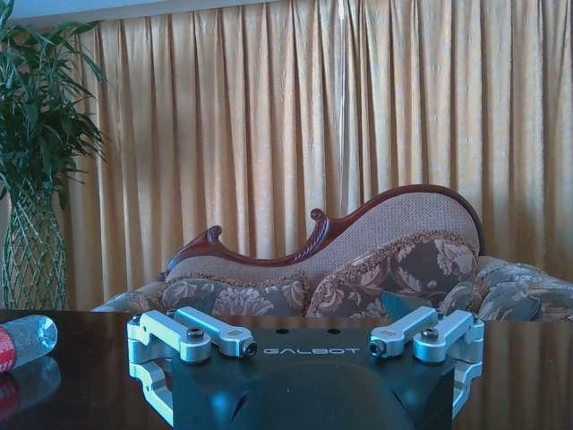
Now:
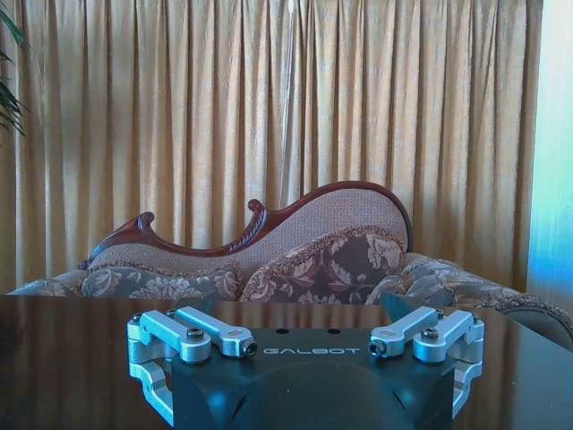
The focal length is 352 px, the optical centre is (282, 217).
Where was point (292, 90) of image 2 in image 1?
[347, 96]
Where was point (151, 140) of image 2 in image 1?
[214, 156]
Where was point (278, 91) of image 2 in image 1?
[333, 99]
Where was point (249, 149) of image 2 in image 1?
[307, 158]
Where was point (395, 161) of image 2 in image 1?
[459, 160]
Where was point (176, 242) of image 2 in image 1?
[242, 253]
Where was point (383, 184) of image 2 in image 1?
[448, 185]
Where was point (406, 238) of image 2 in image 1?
[477, 242]
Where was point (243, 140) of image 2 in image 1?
[301, 150]
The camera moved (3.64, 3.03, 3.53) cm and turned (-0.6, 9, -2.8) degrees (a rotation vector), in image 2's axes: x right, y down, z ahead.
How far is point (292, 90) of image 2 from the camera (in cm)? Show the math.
Match in image 1: (347, 96)
Lens distortion: small
With the camera's turn undone = (347, 96) rotated by (0.6, -9, 2.8) degrees = (297, 96)
Disparity in y = 96 - 90 = 6 px, too small to triangulate
Depth ≈ 229.8 cm
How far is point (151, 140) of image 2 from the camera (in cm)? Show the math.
Match in image 1: (214, 156)
Lens distortion: small
With the camera's turn undone = (214, 156) rotated by (0.6, -9, 2.8) degrees = (158, 145)
Disparity in x = 158 - 151 = 7 px, too small to triangulate
Depth ≈ 231.8 cm
